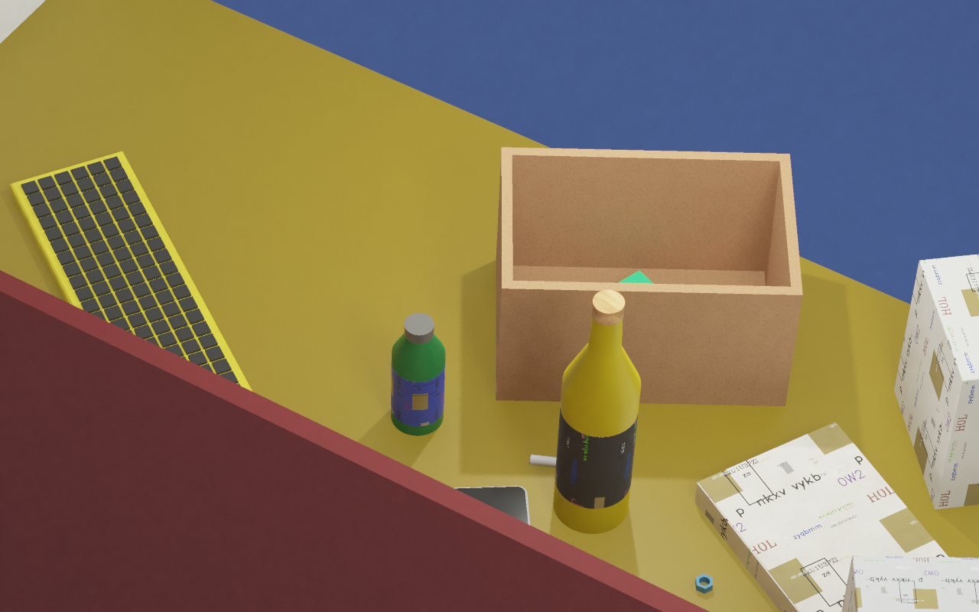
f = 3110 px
**Question:** Which is closest to the camera between the surface at (678, 145) and the nut near (705, 580)?
**Answer:** nut near (705, 580)

**Question:** Please determine how far apart the nut near (705, 580) and the bottle near (597, 426) are. Use centimeters. A rough figure will do. Number only.
**Answer:** 21

**Question:** Of the book near (810, 519) and the surface at (967, 160), which is a longer way from the camera?
**Answer:** surface at (967, 160)

**Question:** I'd like the distance from the camera to the bottle near (597, 426). Use centimeters. A rough figure will do. Number only.
**Answer:** 298

